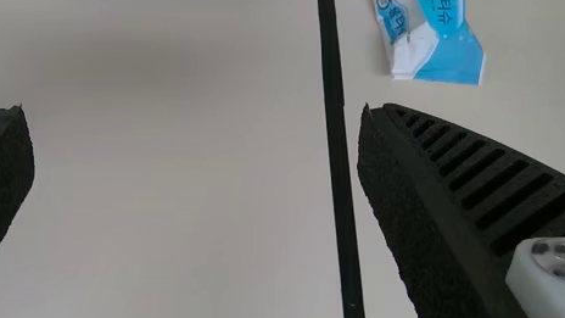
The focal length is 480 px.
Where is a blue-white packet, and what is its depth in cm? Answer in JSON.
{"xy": [430, 43], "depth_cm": 45.0}
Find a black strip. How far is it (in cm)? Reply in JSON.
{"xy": [328, 15], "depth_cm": 51.8}
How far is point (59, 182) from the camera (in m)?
0.437
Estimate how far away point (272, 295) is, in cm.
39.8
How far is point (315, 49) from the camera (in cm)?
49.9
